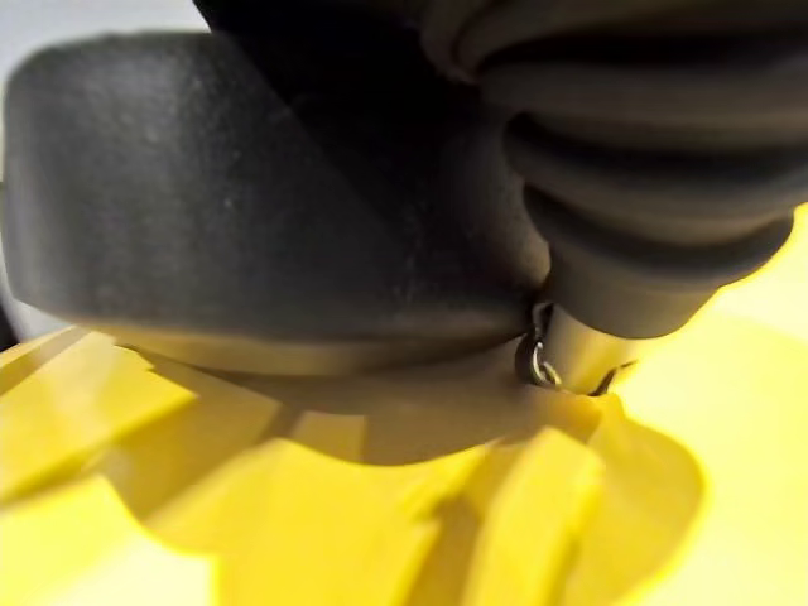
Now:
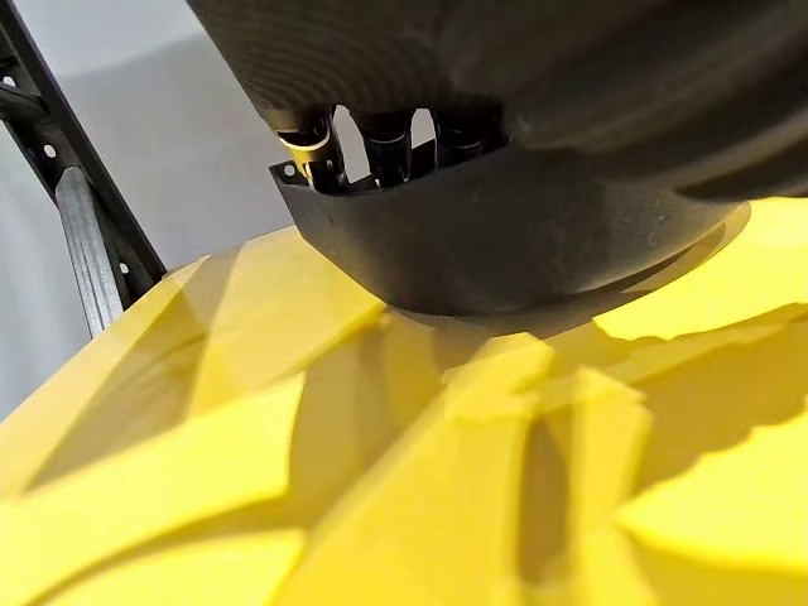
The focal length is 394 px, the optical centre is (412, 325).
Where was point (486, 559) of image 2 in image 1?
out of view
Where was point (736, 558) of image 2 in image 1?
out of view
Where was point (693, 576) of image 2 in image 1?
out of view
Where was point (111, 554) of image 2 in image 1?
out of view
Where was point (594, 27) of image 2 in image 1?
on the gripper
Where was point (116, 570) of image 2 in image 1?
out of view
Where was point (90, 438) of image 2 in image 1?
out of view
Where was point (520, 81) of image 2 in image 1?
on the gripper
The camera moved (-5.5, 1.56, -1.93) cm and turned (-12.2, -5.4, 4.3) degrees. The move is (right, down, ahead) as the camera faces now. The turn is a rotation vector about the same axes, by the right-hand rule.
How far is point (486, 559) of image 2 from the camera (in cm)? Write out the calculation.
In image 1: out of view, so can't triangulate
Estimated depth ≈ 6.1 cm
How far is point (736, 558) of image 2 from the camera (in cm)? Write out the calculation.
In image 1: out of view, so can't triangulate
Estimated depth ≈ 5.3 cm
